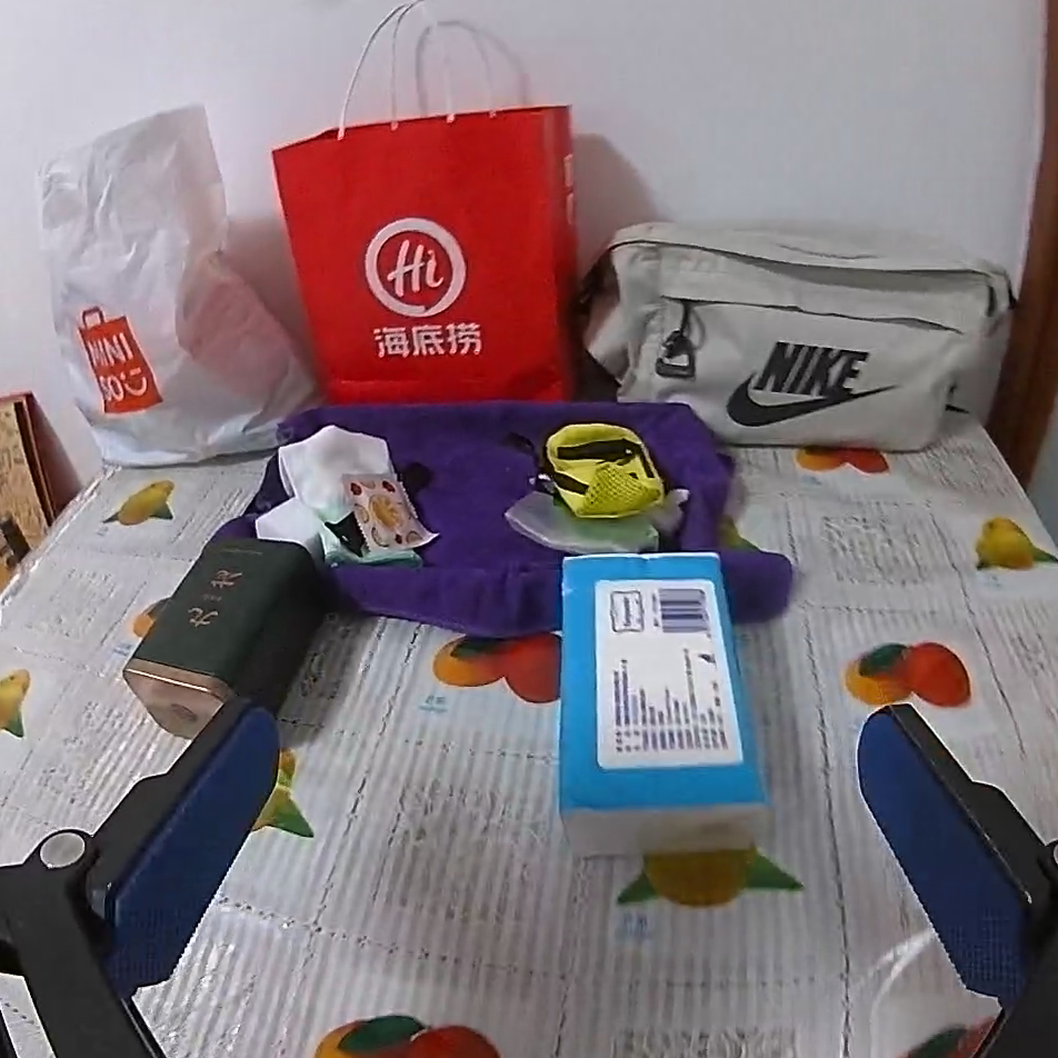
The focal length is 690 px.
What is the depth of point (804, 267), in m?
0.50
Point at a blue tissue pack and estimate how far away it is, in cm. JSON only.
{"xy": [657, 764], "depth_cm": 27.9}
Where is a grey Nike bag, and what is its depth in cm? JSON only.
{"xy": [792, 337], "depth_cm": 51.2}
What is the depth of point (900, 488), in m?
0.52
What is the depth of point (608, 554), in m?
0.42
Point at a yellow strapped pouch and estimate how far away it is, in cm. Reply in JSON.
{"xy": [601, 472], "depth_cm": 43.0}
